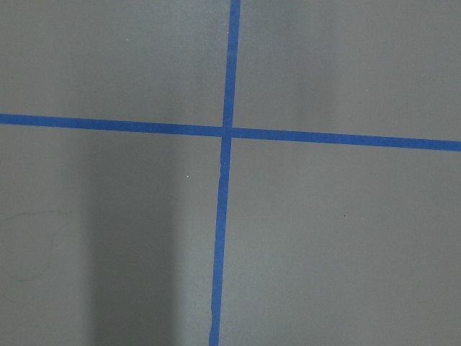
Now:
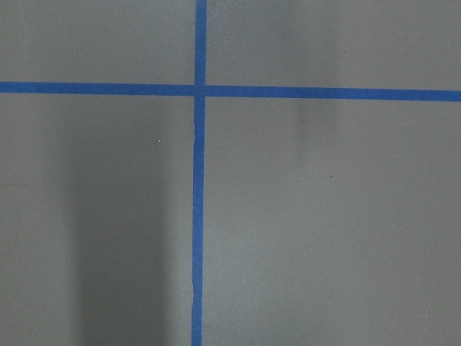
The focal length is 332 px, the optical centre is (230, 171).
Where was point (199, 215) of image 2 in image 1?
[221, 246]
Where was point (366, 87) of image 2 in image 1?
[379, 135]
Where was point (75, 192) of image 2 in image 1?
[108, 220]
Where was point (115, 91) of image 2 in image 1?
[150, 130]
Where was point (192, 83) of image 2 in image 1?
[220, 125]
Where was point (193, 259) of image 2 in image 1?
[213, 287]
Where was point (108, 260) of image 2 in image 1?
[133, 285]
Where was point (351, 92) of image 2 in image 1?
[365, 139]
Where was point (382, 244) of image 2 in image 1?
[390, 281]
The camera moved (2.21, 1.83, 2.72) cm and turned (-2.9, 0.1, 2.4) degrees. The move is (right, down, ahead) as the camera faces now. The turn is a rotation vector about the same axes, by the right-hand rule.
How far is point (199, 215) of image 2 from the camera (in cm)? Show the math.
In image 1: (221, 246)
Lens distortion: small
Corrected for the turn = (221, 246) rotated by (2.9, -0.1, -2.4) degrees = (223, 229)
Parallax in x = 223 - 199 = 24 px
Pixels from centre = 223 - 230 = -7 px
Depth = (focal length * move right - pixels from centre * move ahead) / parallax = (332 * 2.21 - (-7) * 2.72) / 24 = (733.72 - (-19.04)) / 24 = 752.76 / 24 = 31.4 cm
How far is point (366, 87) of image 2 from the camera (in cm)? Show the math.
In image 1: (379, 135)
Lens distortion: small
Corrected for the turn = (379, 135) rotated by (2.9, -0.1, -2.4) degrees = (377, 112)
Parallax in y = 112 - 87 = 25 px
Pixels from centre = 112 - 171 = -59 px
Depth = (focal length * move down - pixels from centre * move ahead) / parallax = (332 * 1.83 - (-59) * 2.72) / 25 = (607.56 - (-160.48)) / 25 = 768.04 / 25 = 30.7 cm
